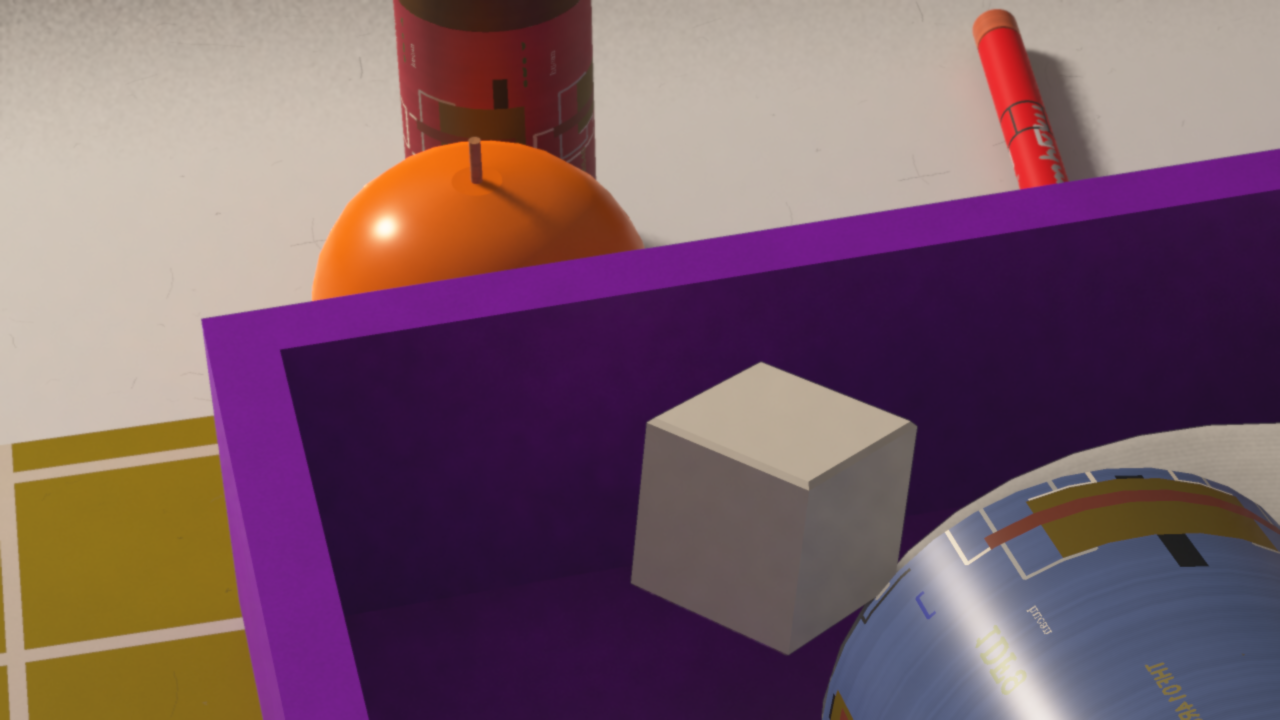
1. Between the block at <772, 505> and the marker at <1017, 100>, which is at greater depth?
marker
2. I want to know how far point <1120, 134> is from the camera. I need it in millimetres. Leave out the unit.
743
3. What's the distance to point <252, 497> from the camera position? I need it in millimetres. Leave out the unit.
526
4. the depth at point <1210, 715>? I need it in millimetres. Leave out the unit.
395
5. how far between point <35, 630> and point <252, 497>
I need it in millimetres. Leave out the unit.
104
